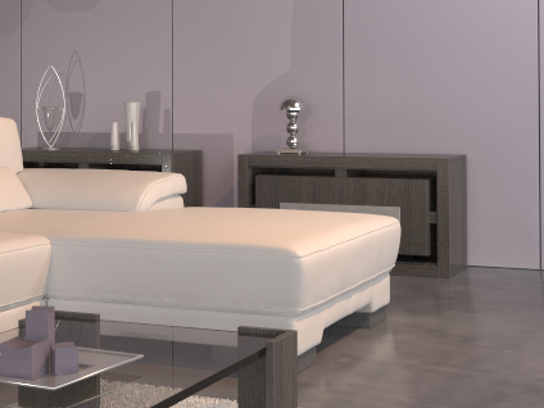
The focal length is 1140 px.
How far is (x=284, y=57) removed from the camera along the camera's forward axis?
5984 mm

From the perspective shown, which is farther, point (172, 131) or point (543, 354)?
point (172, 131)

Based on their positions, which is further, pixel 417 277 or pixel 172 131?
pixel 172 131

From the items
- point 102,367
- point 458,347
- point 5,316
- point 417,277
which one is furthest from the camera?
point 417,277

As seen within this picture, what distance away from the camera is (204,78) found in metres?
6.17

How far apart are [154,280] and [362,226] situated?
0.79m

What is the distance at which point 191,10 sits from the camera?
617 cm

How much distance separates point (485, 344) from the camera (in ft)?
13.0

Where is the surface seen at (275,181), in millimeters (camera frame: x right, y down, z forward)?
(16, -112, 5608)

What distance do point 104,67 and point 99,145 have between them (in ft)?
1.46

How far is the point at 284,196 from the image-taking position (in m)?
5.60

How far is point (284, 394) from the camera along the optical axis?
8.94ft

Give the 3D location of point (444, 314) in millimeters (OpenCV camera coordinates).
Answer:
(666, 423, 4470)

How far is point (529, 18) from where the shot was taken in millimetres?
5475

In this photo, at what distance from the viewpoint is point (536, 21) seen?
17.9 feet

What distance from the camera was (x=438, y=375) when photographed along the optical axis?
139 inches

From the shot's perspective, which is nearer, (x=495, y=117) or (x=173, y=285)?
(x=173, y=285)

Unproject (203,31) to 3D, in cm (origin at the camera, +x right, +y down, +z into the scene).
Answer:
(-38, -94, 615)

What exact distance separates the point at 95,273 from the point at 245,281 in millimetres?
531

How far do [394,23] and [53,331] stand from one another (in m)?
3.65

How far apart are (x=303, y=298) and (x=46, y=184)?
4.97 ft

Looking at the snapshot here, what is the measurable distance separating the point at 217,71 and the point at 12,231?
2485mm

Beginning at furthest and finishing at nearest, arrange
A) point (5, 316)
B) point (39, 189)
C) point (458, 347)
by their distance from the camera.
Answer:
point (39, 189), point (458, 347), point (5, 316)
